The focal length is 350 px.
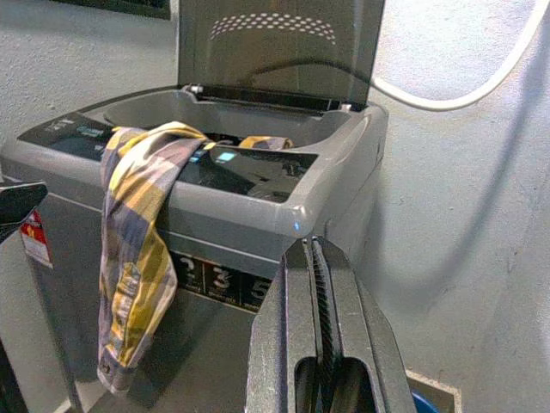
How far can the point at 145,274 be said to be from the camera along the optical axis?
35.3 cm

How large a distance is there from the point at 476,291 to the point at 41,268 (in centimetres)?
83.3

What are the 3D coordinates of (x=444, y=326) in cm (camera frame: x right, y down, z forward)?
(40.1, 29.5, 81.5)

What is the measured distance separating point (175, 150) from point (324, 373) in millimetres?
352

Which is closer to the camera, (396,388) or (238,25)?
(396,388)

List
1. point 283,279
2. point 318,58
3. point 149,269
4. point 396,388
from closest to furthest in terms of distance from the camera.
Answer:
point 396,388
point 283,279
point 149,269
point 318,58

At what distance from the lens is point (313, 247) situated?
102 millimetres

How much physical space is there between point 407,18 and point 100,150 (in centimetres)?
63.8

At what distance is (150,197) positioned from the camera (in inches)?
13.81

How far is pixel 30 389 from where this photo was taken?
2.355ft

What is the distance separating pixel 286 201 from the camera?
0.329 m

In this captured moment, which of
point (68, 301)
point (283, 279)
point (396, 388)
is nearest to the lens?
point (396, 388)

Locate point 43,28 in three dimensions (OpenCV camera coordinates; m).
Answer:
(-0.427, -0.318, 0.641)

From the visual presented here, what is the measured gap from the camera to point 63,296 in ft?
1.610

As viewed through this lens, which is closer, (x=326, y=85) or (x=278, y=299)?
(x=278, y=299)

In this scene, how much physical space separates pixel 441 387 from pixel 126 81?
42.05 inches

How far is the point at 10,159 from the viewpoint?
0.449 m

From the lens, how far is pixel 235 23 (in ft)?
2.219

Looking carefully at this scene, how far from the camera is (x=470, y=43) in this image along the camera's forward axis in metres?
0.667

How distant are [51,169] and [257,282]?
0.296 meters

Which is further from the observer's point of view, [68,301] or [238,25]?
[238,25]

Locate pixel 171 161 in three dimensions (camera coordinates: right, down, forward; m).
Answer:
(-0.111, -0.043, 0.371)

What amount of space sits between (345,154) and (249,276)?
0.211 meters
